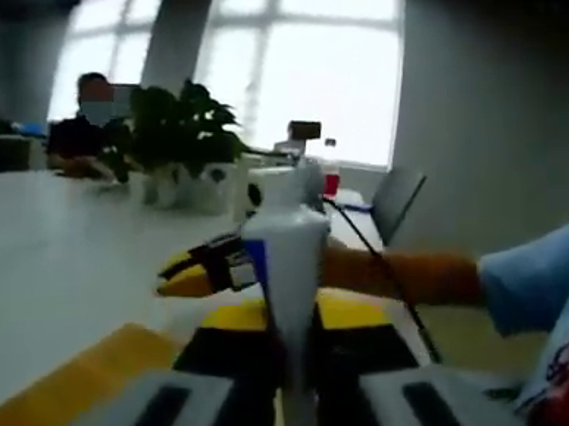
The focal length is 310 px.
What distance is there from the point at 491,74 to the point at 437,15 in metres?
0.68

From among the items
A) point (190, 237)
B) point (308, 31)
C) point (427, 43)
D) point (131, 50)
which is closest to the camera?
point (190, 237)

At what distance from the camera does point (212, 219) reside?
0.59 metres

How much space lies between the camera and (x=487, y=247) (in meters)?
2.11

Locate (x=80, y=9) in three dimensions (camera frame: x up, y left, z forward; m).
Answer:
(2.560, 2.841, 2.764)

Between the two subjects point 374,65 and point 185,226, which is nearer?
point 185,226

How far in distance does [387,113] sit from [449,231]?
106.7 cm

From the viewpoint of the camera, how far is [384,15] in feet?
6.88

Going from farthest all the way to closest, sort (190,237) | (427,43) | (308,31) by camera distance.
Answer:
(308,31) > (427,43) > (190,237)

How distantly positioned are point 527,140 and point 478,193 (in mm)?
633

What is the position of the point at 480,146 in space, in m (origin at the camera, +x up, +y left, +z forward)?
(0.469, -1.536, 2.019)

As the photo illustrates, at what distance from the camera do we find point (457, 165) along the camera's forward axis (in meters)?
2.10

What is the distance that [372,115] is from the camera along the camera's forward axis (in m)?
2.27

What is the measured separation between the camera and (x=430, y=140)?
2.13m

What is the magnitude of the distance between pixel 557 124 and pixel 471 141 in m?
0.90

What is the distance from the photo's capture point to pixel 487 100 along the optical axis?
193.9 cm

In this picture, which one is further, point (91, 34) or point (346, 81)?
point (91, 34)

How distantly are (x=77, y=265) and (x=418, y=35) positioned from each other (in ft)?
8.58

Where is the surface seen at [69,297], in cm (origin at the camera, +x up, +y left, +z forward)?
(-8.4, 19.0, 21.9)

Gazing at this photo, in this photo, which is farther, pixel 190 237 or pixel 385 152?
pixel 385 152

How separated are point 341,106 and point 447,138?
0.90 meters

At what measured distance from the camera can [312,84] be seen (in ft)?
7.75

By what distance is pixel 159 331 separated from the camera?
0.716ft
